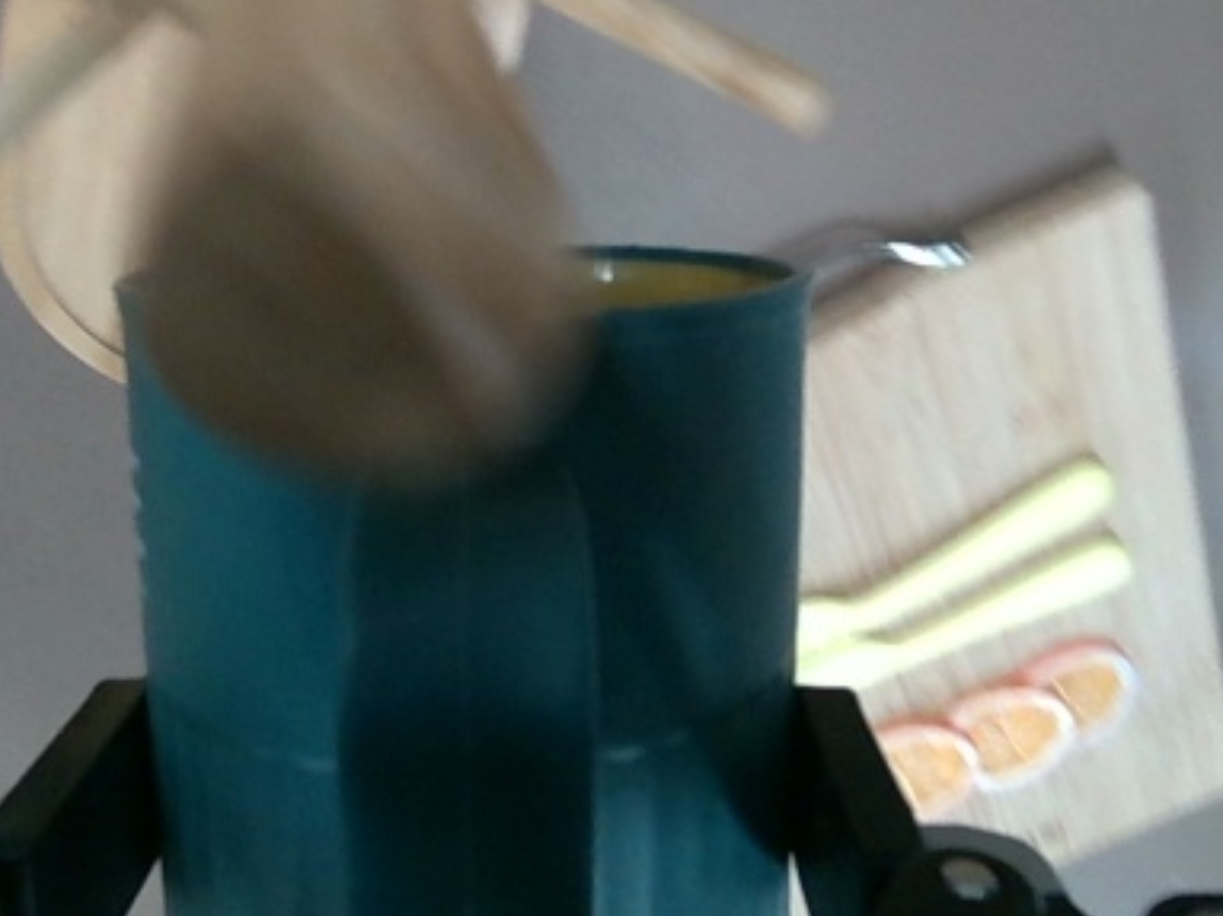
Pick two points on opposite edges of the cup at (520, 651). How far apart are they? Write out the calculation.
True size ≈ 6.4 cm
Opposite edges: (148, 651), (793, 651)
Size in the image = 793 - 148 = 645 px
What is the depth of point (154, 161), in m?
0.317
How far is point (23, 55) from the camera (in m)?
0.327
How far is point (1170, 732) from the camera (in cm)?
53.2
